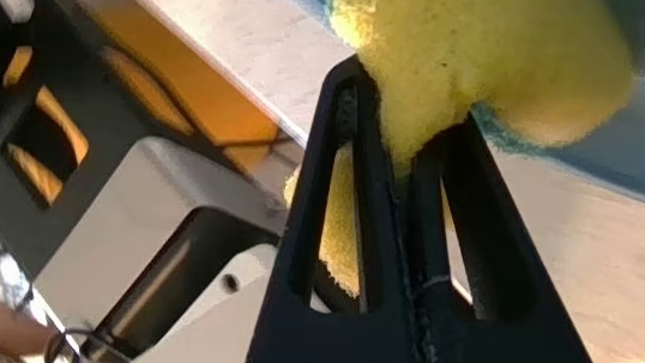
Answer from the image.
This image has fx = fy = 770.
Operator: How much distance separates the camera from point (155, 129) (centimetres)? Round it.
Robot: It's roughly 43 cm from the lens.
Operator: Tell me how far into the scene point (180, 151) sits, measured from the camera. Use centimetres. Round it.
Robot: The depth is 43 cm.
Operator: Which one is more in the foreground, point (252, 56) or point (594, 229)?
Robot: Point (594, 229) sits closer.
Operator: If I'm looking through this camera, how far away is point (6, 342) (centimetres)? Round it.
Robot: 182 cm.
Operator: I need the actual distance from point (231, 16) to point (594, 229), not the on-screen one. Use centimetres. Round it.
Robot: Estimated: 18 cm.
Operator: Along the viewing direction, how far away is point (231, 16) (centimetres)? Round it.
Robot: 34 cm from the camera.
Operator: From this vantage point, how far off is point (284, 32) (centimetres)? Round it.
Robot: 32 cm, roughly.
